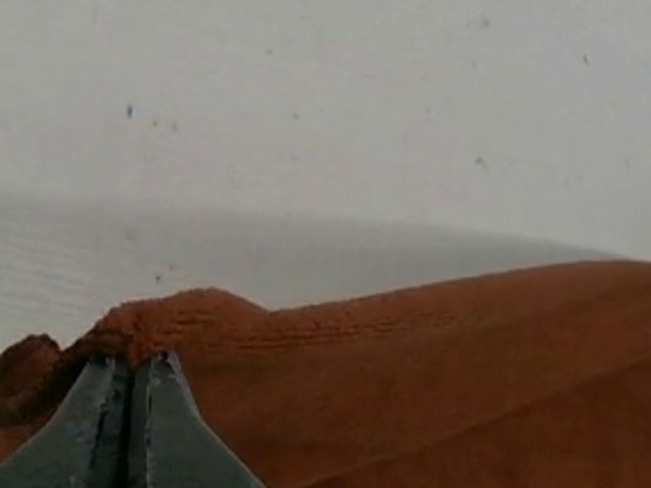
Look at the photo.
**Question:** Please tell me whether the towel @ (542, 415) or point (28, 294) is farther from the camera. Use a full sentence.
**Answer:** Of the towel @ (542, 415) and point (28, 294), the more distant from the viewpoint is the towel @ (542, 415).

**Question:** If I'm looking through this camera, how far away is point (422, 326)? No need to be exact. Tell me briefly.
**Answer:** From the lens, point (422, 326) is about 34 centimeters away.

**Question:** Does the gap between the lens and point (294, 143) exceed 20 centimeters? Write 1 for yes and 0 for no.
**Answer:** 1

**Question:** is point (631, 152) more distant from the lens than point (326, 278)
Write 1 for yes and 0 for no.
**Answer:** 1

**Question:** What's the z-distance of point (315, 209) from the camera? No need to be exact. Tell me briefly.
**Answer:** The z-distance from the camera to point (315, 209) is 35 centimeters.

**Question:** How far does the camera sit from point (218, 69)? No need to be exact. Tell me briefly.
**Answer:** The camera's distance to point (218, 69) comes out to 35 centimeters.

